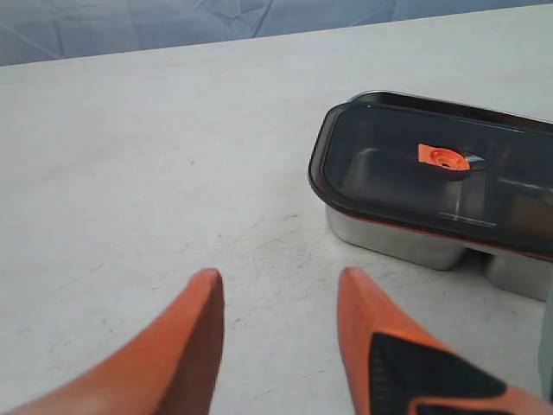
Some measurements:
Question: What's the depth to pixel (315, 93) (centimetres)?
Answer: Approximately 51.8 centimetres.

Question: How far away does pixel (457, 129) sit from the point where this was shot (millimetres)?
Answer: Approximately 356 millimetres.

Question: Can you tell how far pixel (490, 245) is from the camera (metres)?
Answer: Approximately 0.277 metres.

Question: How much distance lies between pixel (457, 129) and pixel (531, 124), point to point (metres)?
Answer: Approximately 0.079 metres.

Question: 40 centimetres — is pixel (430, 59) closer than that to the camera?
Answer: No.

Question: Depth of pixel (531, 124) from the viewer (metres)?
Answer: Approximately 0.379 metres.

